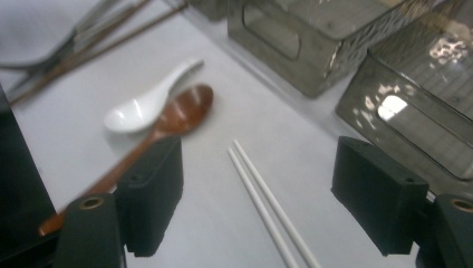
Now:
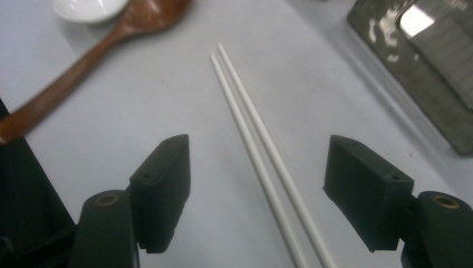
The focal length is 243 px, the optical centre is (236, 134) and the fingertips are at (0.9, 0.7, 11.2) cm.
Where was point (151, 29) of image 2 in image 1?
[179, 132]
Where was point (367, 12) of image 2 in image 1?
[350, 105]
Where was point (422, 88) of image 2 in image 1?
[412, 162]
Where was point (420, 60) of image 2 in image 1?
[402, 140]
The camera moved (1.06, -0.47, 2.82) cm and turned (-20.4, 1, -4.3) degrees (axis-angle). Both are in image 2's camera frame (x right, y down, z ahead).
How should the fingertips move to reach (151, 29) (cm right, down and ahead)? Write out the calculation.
In image 1: (179, 132)
Lens distortion: small
Without the rotation = (179, 132) rotated by (20.4, -1, 4.3) degrees = (174, 36)
Shift in x = 174 − 151 = 23 px
Pixels from centre = 174 − 236 = -62 px
Depth = (focal length × move right − pixels from centre × move ahead) ÷ shift = (243 × 1.06 − (-62) × 2.82) ÷ 23 = (257.58 − (-174.84)) ÷ 23 = 432.42 ÷ 23 = 18.8 cm
Right of the camera = (x − centre x) × depth ÷ focal length = (151 − 236) × 18.8 ÷ 243 = -6.6 cm
Down from the camera = (y − centre y) × depth ÷ focal length = (29 − 134) × 18.8 ÷ 243 = -8.1 cm
Offset = (right, down, depth) − fingertips = (-6.6, -8.1, 18.8) − (0.9, 0.7, 11.2) = (-7.5, -8.8, 7.6) cm
Between the fingers? no
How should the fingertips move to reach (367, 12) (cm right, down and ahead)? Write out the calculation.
In image 1: (350, 105)
Lens distortion: small, but the parallax is too slight for a reliable depth
Depth by eye ≈ 18.6 cm
Right of the camera ≈ 10.2 cm
Down from the camera ≈ -9.4 cm
Offset = (right, down, depth) − fingertips = (10.2, -9.4, 18.6) − (0.9, 0.7, 11.2) = (9.3, -10.1, 7.4) cm
Between the fingers? no
